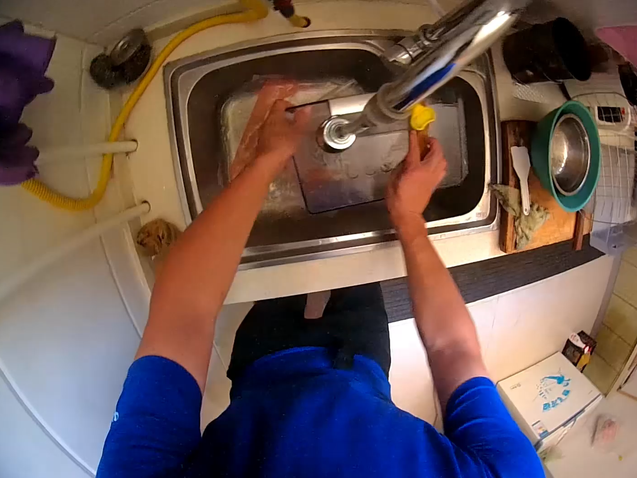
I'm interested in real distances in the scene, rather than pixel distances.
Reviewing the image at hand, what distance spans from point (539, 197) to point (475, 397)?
0.501 metres

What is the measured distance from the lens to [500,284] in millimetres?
1419

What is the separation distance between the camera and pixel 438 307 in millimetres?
376

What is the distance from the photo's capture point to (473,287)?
55.83 inches

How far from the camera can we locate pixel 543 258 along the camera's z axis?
51.96 inches

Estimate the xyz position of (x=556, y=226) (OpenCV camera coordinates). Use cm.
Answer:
(61.0, -3.6, 52.0)

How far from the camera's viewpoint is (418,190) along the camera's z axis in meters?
0.437

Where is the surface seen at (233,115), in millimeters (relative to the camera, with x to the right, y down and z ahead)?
(-216, -308, 624)

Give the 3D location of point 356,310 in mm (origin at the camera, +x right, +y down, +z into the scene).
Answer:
(103, 194, 738)

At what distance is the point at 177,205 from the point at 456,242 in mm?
586

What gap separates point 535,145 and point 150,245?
0.839 metres

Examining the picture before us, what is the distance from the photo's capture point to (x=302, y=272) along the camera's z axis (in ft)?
1.930

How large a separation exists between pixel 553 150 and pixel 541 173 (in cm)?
9.7

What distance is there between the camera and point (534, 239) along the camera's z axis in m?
0.524

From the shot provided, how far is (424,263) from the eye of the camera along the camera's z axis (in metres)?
0.416

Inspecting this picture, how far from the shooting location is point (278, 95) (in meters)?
0.622
